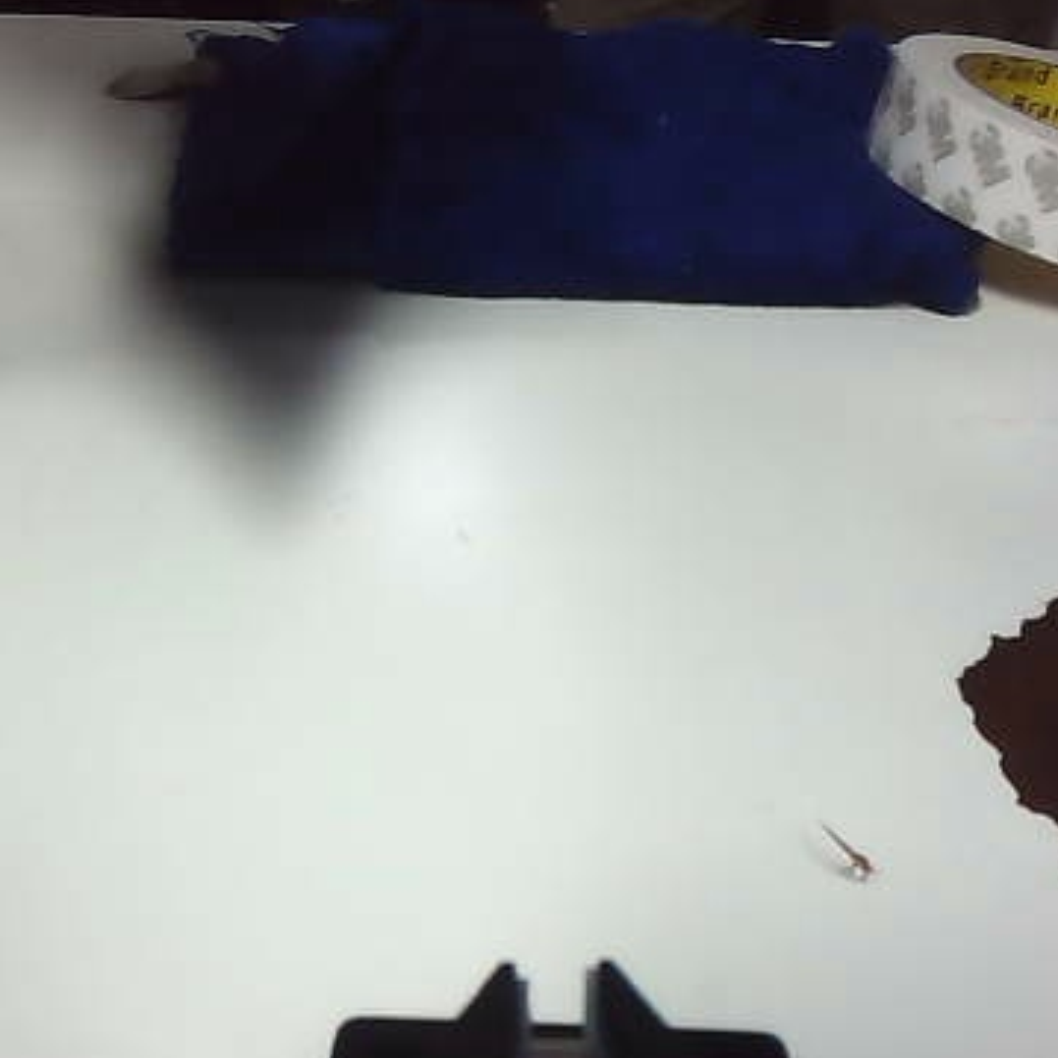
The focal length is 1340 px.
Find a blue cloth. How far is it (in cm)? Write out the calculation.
Position in the image: (461, 151)
Edges: (183, 140), (872, 165)
Span in the image = sqrt((872 - 183)^2 + (165 - 140)^2) = 689 px
Physical span: about 20.2 cm
Depth = focal length * physical span / span in the image = 1340 * 20.2 / 689 = 39.3 cm
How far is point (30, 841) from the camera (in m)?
0.19
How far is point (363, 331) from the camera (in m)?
0.32
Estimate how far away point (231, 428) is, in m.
0.28
